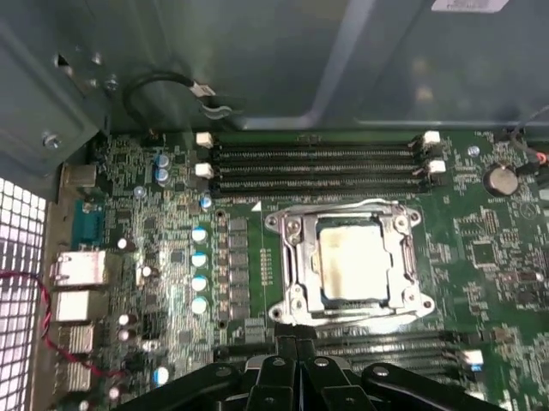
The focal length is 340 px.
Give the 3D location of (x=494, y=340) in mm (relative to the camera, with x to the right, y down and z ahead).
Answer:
(140, 82, 212)

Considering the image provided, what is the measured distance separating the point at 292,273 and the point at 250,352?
52mm

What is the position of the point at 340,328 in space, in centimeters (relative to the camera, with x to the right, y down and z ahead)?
(4.1, 7.1, 20.5)

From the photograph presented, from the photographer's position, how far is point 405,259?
0.215 meters

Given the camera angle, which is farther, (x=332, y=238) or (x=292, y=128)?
(x=292, y=128)

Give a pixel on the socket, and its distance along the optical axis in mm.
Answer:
(352, 261), 209 mm

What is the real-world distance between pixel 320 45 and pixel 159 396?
0.157m

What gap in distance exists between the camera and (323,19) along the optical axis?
5.73 inches

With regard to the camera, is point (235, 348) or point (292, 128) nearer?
point (235, 348)

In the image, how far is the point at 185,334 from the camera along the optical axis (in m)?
0.198

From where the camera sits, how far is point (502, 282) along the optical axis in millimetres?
222

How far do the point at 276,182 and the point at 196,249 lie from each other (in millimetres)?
67

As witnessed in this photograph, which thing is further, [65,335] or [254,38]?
[65,335]

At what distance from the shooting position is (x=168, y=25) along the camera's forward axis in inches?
5.72

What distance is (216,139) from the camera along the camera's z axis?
0.725 feet

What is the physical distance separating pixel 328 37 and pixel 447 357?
19.3 centimetres

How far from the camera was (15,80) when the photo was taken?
0.119m

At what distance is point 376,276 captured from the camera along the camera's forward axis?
8.19 inches
